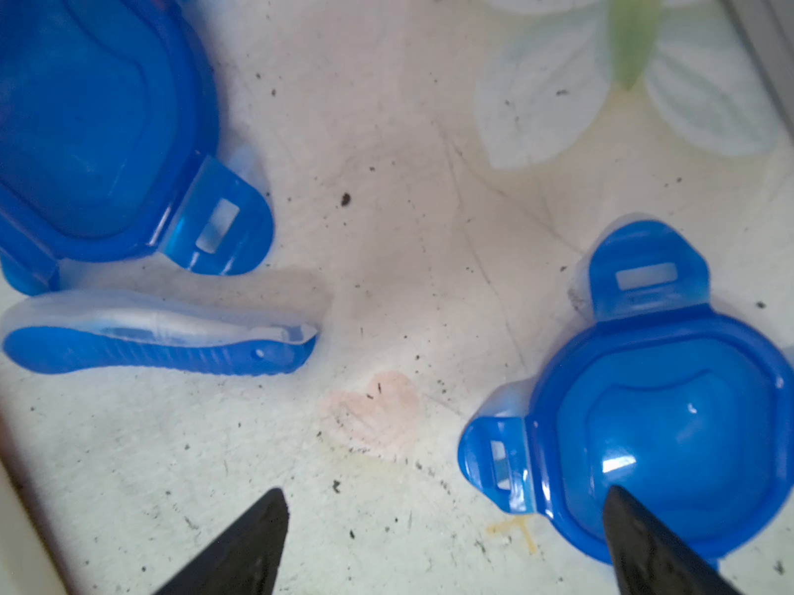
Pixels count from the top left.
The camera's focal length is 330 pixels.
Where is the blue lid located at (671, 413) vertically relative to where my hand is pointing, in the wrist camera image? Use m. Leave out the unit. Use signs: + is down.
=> -0.013
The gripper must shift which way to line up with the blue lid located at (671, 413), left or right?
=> right
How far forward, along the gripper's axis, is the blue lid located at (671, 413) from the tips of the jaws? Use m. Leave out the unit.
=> 0.019
